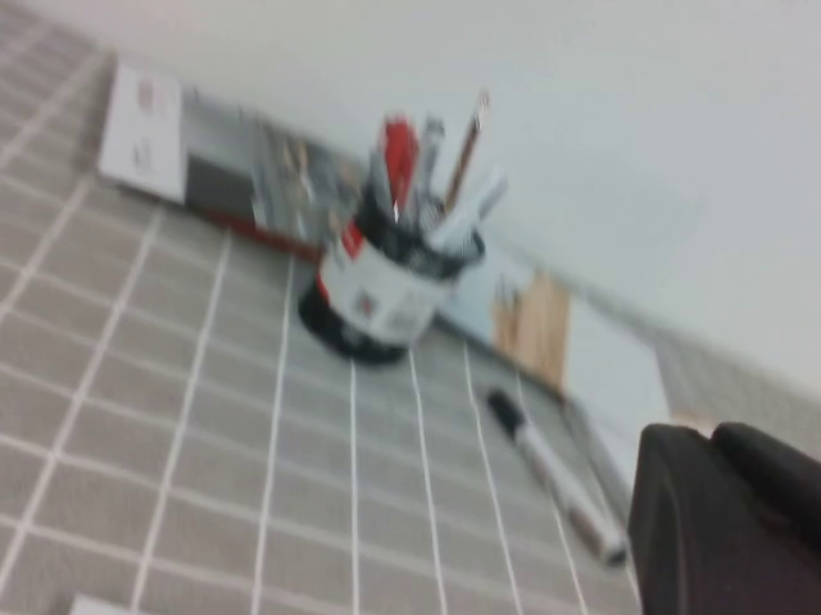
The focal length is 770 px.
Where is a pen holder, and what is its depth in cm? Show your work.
Position in the image: (380, 287)
Opposite edges: (331, 246), (435, 309)
Apparent size = √((435 - 331)² + (309 - 246)²) = 122 px
Physical size ≈ 7.9 cm
Distance from the camera = focal length · physical size / apparent size = 770 · 7.9 / 122 = 49.9 cm
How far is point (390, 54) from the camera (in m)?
0.724
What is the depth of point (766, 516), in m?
0.086
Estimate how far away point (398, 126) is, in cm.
49.0
